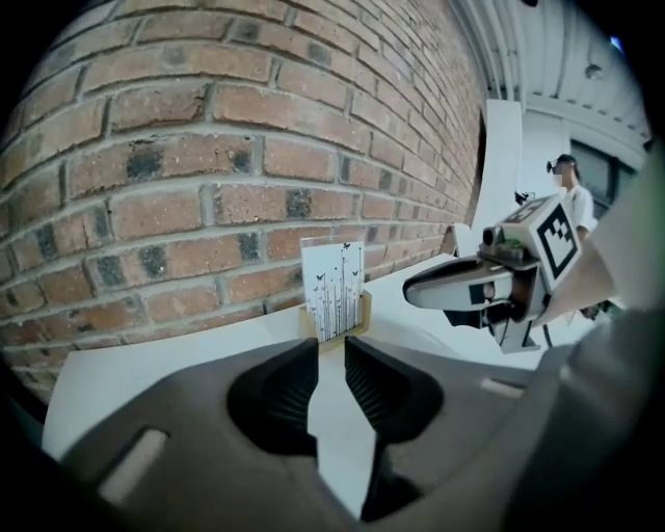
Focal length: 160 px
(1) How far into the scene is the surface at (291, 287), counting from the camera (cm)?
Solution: 26.3 cm
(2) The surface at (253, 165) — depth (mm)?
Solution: 157 mm
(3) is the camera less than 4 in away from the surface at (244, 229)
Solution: No
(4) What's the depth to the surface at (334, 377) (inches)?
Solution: 6.3 in
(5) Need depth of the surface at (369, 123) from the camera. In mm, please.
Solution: 218 mm
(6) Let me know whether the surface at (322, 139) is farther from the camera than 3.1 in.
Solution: Yes
